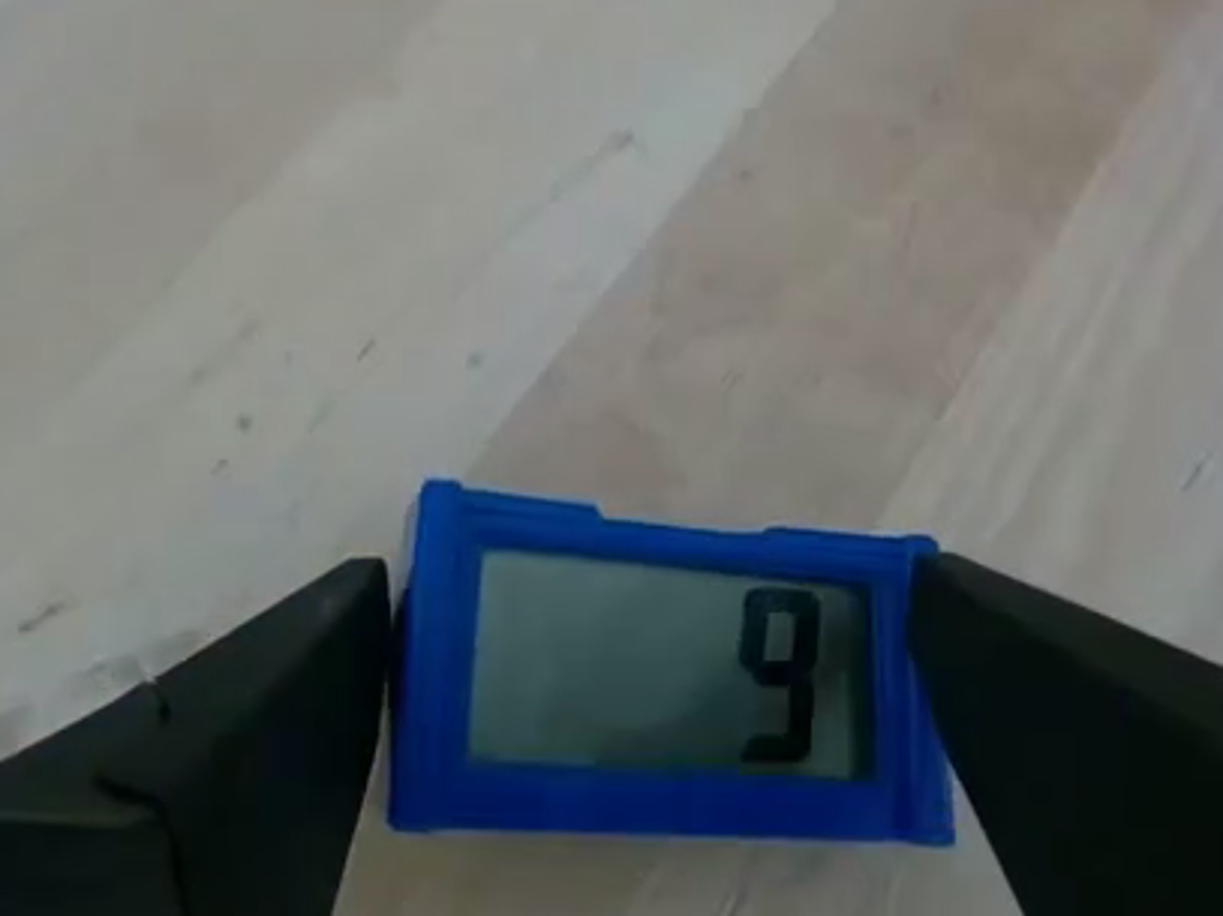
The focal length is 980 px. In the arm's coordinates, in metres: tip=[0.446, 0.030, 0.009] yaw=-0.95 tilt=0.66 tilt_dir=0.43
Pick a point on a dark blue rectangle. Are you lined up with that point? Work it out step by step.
Dark blue rectangle: pixel (659, 680)
Spot straight below the gripper: (645, 589)
Gap right in the picture ≈ 0.001 m
Gap up in the picture ≈ -0.011 m
Picture right, in the arm's axes = (cos(yaw), sin(yaw)) = (cos(-0.95), sin(-0.95)) = (0.582, -0.813)
Picture up, in the arm's axes = (-sin(yaw), cos(yaw)) = (0.813, 0.582)
Move = gap right * picture right + gap up * picture up = 0.001 * (0.582, -0.813) + (-0.011) * (0.813, 0.582) = (-0.008, -0.007) m
Goal = tip + move = (0.446, 0.030) + (-0.008, -0.007) = (0.438, 0.023) m
Distance to move = sqrt((-0.008)^2 + (-0.007)^2) = 0.011 m
Lined up (within 0.02 m)? 0.011 < 0.02, so yes
